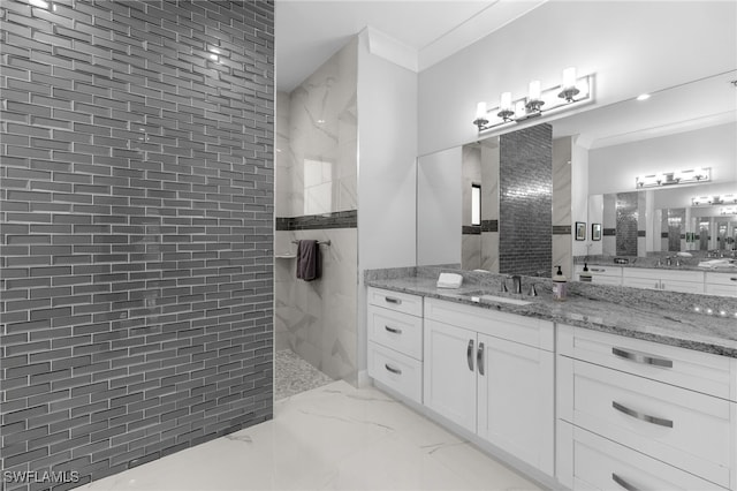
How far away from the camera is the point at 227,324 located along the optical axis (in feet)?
7.12

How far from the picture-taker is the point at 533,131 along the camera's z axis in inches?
91.4

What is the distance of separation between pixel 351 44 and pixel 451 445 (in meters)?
2.94

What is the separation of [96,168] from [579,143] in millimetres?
2660

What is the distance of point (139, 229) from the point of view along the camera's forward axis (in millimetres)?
1884

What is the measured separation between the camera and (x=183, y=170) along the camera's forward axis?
2.02m

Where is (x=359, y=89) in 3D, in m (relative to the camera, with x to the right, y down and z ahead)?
(-0.07, -1.22, 2.75)

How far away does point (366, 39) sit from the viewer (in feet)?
8.95

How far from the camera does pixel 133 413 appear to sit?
1.88m

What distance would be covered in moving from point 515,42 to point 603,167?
1047 mm

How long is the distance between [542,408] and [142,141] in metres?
2.44

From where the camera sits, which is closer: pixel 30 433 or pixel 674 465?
pixel 674 465

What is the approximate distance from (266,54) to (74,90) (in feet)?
3.56

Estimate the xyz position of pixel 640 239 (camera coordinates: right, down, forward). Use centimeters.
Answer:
(149, -3, 193)

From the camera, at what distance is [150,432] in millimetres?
1924

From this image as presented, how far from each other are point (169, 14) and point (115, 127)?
0.71m

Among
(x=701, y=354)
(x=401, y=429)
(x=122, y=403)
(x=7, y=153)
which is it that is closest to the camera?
(x=701, y=354)

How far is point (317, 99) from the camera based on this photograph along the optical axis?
3.30 m

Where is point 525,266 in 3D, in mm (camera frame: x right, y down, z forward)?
(1054, 143, 2361)

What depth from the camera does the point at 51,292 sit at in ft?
5.43

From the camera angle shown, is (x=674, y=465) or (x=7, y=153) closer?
(x=674, y=465)

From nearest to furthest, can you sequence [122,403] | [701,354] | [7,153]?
[701,354] < [7,153] < [122,403]

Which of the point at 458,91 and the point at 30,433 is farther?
the point at 458,91
